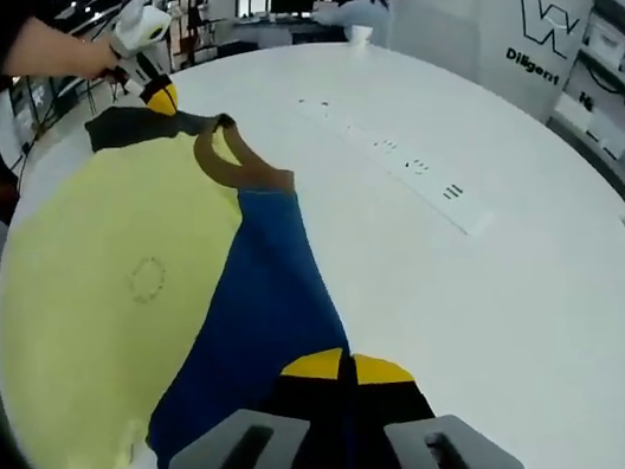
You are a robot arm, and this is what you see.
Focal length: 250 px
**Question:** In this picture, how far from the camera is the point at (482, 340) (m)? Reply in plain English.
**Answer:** Along the camera's viewing axis, the point at (482, 340) is 0.117 meters out.

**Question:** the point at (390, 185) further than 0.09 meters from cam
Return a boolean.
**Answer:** True

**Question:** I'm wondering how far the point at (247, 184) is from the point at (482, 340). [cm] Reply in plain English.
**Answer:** The distance separating the point at (482, 340) and the point at (247, 184) is roughly 20.2 centimeters.

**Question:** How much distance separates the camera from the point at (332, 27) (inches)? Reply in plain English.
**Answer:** The point at (332, 27) sits 61.2 inches from the camera.

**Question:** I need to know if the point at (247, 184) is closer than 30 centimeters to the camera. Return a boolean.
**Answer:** True

